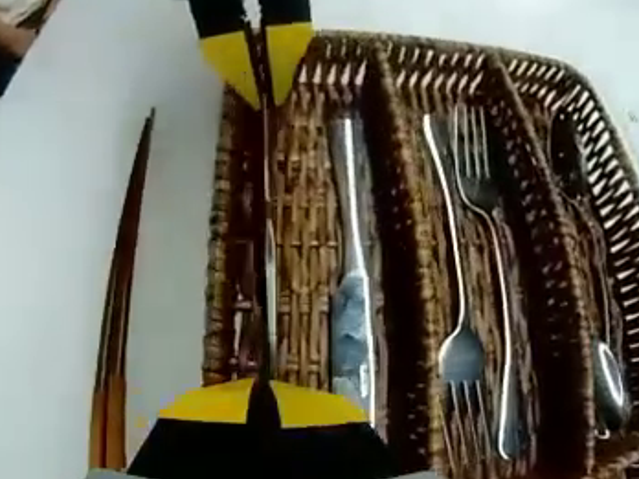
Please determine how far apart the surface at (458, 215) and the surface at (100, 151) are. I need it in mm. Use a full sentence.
The direct distance between the surface at (458, 215) and the surface at (100, 151) works out to 219 millimetres.
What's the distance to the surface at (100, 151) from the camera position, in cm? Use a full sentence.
The distance from the camera to the surface at (100, 151) is 21.3 centimetres.
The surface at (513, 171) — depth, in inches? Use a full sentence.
The range from the camera to the surface at (513, 171) is 8.2 inches.
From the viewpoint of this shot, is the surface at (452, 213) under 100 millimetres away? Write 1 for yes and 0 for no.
0
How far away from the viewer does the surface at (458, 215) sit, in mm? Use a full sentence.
The camera is separated from the surface at (458, 215) by 207 millimetres.
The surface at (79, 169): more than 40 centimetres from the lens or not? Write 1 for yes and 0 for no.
0
